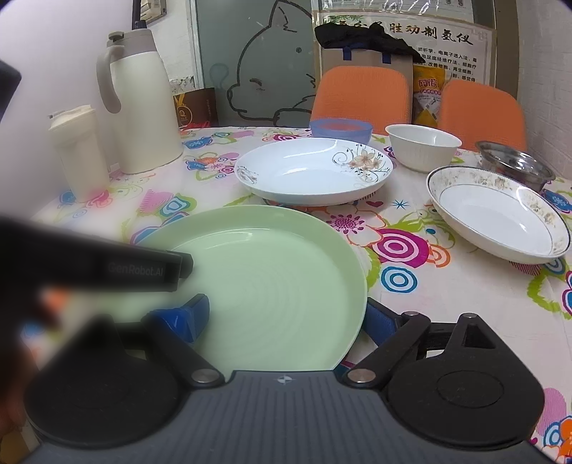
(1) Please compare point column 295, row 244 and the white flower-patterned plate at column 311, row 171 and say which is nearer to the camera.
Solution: point column 295, row 244
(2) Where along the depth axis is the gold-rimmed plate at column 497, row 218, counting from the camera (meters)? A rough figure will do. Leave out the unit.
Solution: 0.23
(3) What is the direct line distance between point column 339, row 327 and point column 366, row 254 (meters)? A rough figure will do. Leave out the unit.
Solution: 0.09
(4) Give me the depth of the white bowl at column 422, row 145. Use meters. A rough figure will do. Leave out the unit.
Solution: 0.29
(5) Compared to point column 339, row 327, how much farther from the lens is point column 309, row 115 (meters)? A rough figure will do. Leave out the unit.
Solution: 1.33
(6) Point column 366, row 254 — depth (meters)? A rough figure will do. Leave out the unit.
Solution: 0.20
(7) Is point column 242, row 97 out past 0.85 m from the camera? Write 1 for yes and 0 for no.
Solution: 1
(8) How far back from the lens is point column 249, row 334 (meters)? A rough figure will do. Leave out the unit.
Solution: 0.13
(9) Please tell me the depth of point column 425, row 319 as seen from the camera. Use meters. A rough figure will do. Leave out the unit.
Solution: 0.08
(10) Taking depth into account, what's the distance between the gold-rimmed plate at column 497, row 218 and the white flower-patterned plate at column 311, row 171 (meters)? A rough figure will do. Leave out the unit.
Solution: 0.24
